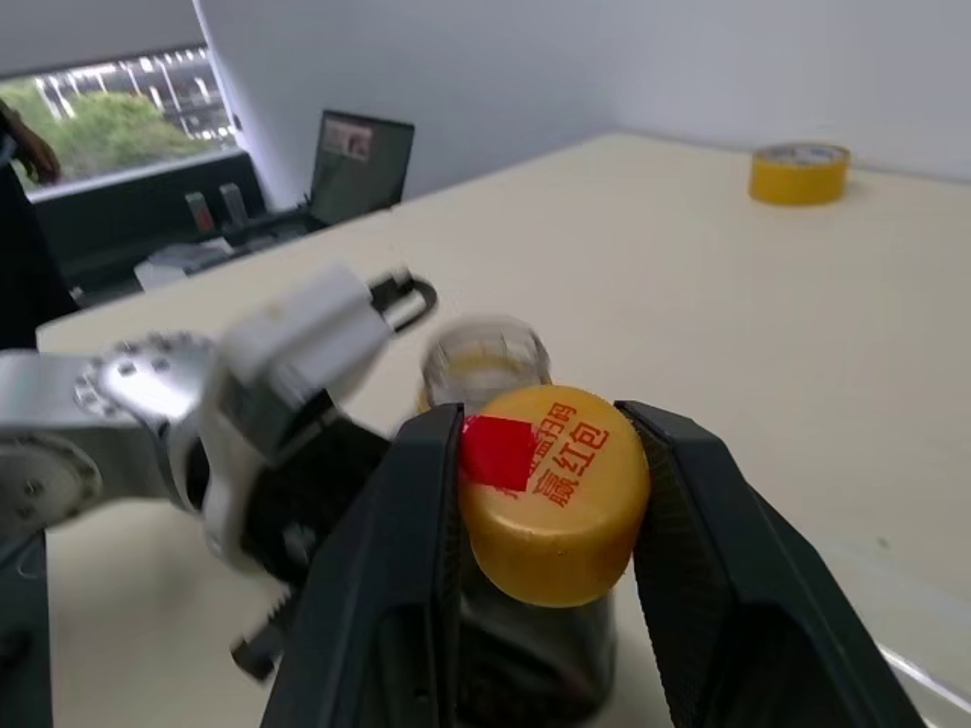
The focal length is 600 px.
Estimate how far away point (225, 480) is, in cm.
17.5
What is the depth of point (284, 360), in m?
0.14
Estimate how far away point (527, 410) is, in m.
0.09
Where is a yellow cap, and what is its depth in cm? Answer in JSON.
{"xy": [554, 545], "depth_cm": 7.6}
